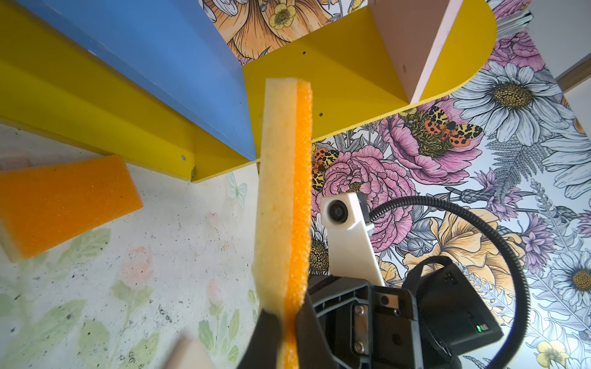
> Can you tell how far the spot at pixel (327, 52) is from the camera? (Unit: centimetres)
37.2 cm
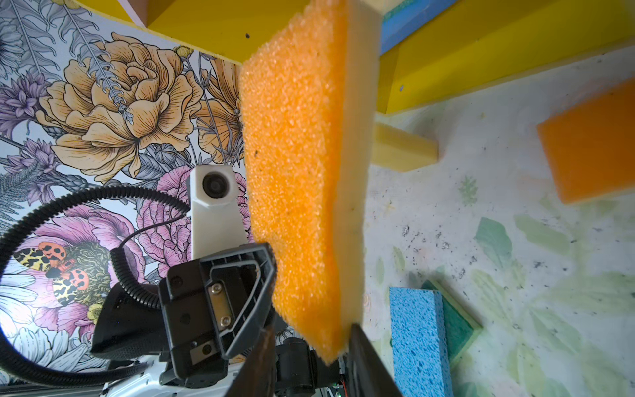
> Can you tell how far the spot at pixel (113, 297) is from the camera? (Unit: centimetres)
19.1 cm
